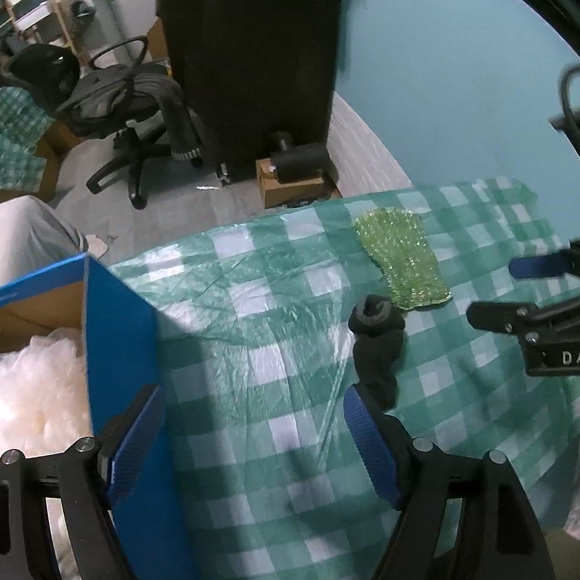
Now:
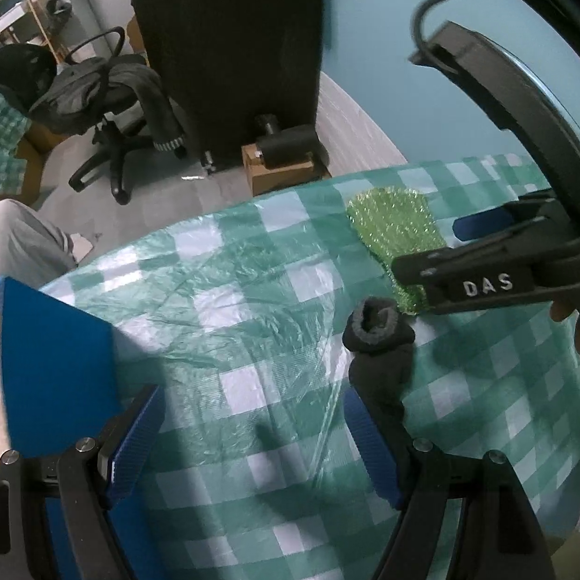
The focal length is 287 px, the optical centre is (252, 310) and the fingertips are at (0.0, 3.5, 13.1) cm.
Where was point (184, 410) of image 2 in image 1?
[218, 380]
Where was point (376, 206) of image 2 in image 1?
[378, 223]
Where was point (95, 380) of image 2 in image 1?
[144, 351]
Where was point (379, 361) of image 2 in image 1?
[376, 341]
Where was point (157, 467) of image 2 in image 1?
[189, 430]
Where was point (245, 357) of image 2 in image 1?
[270, 337]
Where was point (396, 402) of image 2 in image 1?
[389, 374]
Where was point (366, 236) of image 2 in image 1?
[369, 247]
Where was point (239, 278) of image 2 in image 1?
[267, 275]
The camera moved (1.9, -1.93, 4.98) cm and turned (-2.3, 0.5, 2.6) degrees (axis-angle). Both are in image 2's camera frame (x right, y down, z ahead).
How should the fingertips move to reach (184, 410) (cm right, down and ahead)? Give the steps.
In image 1: (218, 380)
Lens distortion: too large to triangulate
Estimated depth ≈ 19.0 cm
Right of the camera ≈ -4.8 cm
Down from the camera ≈ 7.1 cm
From the fingertips = (right, down, depth) − fingertips = (-4.8, 7.1, 19.0) − (0.0, 3.5, 13.1) = (-4.8, 3.6, 5.9) cm
Is that point where the fingertips would close? no
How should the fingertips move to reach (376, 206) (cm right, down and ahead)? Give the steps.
In image 1: (378, 223)
Lens distortion: too large to triangulate
Estimated depth ≈ 19.9 cm
Right of the camera ≈ 9.7 cm
Down from the camera ≈ -8.1 cm
From the fingertips = (right, down, depth) − fingertips = (9.7, -8.1, 19.9) − (0.0, 3.5, 13.1) = (9.7, -11.6, 6.8) cm
Is that point where the fingertips would close? no
